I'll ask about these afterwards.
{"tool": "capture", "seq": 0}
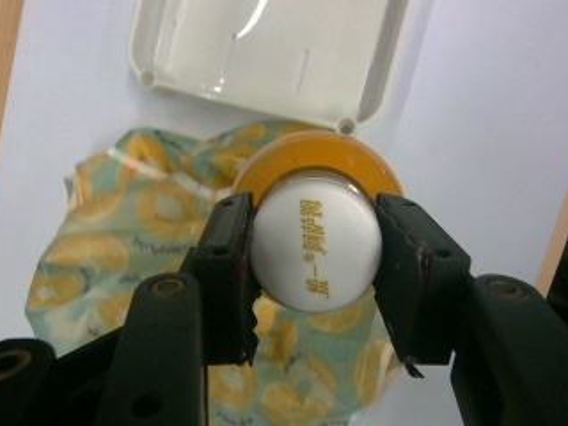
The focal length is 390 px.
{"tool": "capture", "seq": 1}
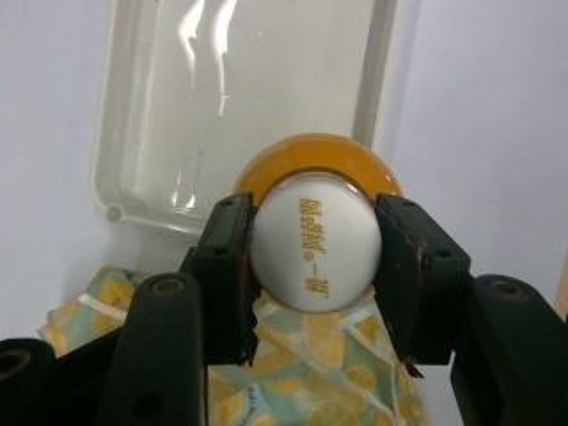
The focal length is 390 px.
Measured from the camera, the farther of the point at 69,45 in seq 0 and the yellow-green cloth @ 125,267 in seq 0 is the point at 69,45 in seq 0.
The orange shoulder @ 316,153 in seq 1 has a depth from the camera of 11 cm.
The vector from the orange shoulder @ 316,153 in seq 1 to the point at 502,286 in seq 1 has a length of 6 cm.
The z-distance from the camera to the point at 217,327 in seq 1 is 8 cm.
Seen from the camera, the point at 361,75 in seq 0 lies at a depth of 31 cm.
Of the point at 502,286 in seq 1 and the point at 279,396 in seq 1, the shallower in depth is the point at 502,286 in seq 1.
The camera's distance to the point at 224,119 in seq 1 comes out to 31 cm.
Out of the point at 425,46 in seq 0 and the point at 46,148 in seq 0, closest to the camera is the point at 425,46 in seq 0.
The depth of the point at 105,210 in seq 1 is 29 cm.
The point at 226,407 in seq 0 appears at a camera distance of 28 cm.
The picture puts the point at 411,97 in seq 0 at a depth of 31 cm.
